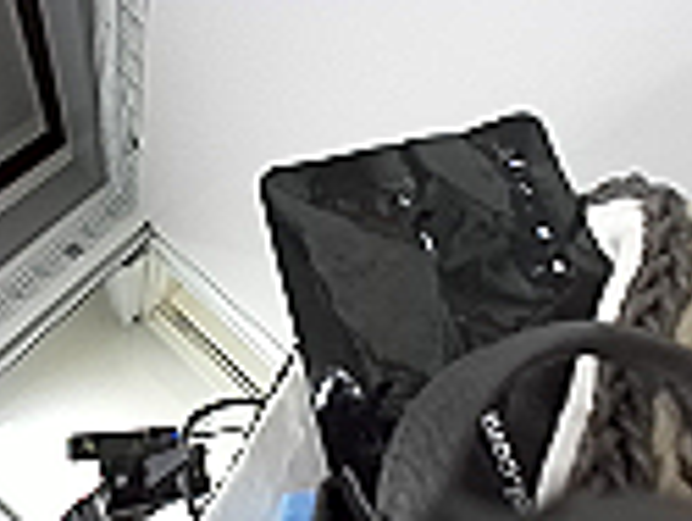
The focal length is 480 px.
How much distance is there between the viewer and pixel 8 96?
3.995 feet

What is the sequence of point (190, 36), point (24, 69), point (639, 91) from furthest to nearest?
point (24, 69)
point (190, 36)
point (639, 91)

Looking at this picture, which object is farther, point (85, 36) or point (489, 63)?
point (85, 36)

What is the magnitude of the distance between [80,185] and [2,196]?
8.23 inches

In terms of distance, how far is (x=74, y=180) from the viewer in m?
1.368

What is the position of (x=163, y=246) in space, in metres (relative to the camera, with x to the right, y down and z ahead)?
(-0.586, -0.044, 1.498)

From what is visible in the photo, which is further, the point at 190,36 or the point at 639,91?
the point at 190,36

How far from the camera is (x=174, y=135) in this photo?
1.046m

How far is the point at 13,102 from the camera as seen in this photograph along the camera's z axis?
4.083ft

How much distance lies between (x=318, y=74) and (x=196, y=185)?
0.548 meters

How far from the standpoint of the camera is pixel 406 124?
680 mm

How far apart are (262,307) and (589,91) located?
1078 millimetres

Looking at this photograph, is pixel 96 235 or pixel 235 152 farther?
pixel 96 235

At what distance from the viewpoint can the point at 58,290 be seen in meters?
1.252

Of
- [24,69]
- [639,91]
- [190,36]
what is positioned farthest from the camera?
[24,69]

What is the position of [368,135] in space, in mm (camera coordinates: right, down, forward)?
(32, -186, 734)

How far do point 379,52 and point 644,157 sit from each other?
1.052 ft

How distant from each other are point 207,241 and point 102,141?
37.6 centimetres

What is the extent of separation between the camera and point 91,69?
1.000m

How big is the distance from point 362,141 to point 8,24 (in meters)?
0.967

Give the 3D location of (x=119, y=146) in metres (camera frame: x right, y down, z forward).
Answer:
(-0.581, -0.292, 1.184)

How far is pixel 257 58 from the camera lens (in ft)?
2.464

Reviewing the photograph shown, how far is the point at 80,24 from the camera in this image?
907mm
